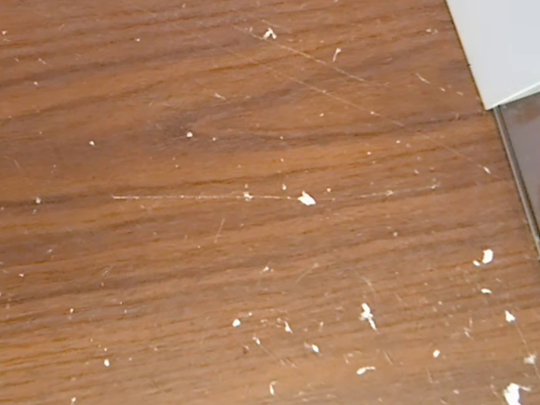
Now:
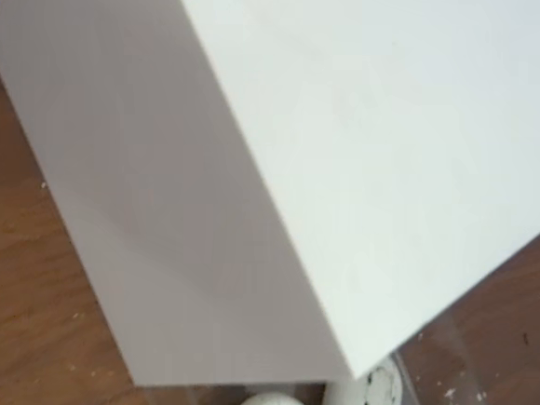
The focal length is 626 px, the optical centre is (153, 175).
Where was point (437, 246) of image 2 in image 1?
out of view
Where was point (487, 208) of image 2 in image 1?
out of view
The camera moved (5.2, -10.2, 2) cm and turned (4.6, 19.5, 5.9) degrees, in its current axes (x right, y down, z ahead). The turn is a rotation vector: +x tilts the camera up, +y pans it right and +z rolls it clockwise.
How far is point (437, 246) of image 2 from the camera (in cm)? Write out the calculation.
Same point in image 1: out of view, so can't triangulate
Depth by eye ≈ 18.3 cm
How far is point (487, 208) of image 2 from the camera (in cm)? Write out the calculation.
Same point in image 1: out of view, so can't triangulate
Depth by eye ≈ 19.7 cm
